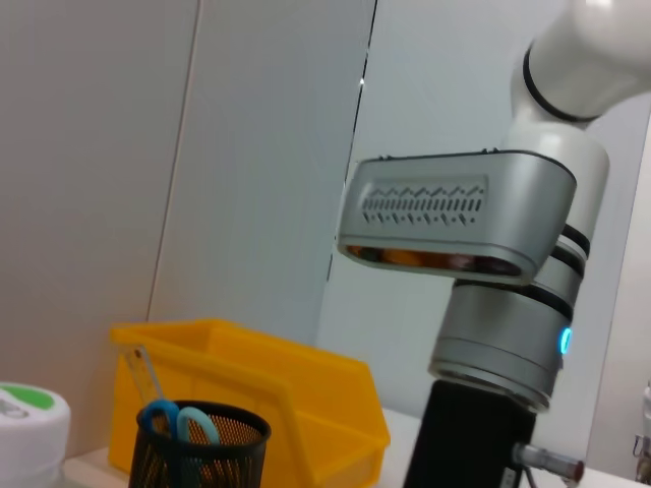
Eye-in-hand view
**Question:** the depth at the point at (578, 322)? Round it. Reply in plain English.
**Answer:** The point at (578, 322) has a depth from the camera of 82 centimeters.

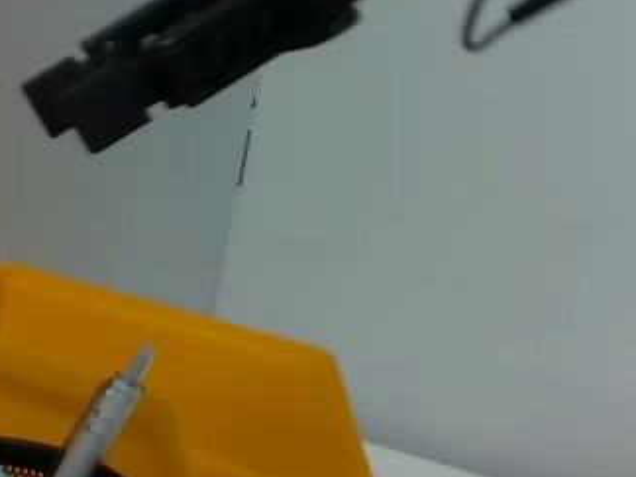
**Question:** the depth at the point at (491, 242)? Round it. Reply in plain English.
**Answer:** The point at (491, 242) has a depth from the camera of 85 centimeters.

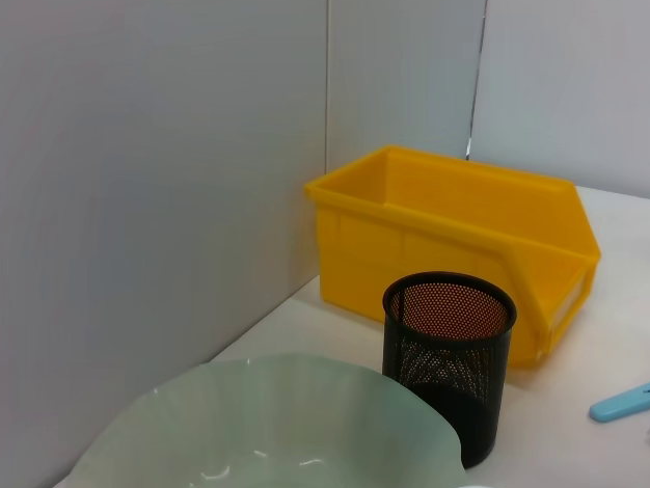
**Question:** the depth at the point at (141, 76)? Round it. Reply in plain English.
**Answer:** The point at (141, 76) has a depth from the camera of 39 centimeters.

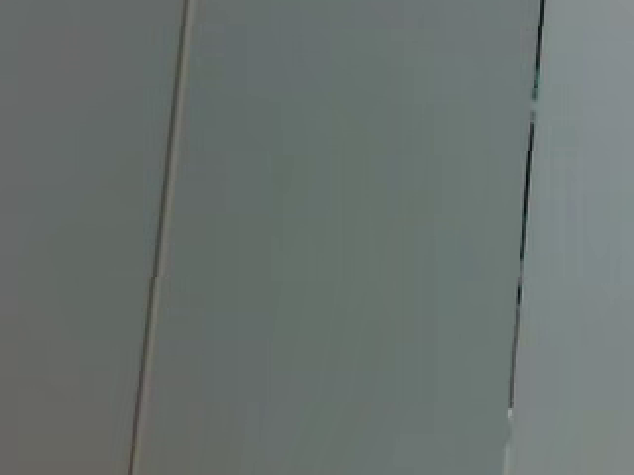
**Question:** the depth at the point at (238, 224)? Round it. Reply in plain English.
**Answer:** The point at (238, 224) has a depth from the camera of 58 centimeters.

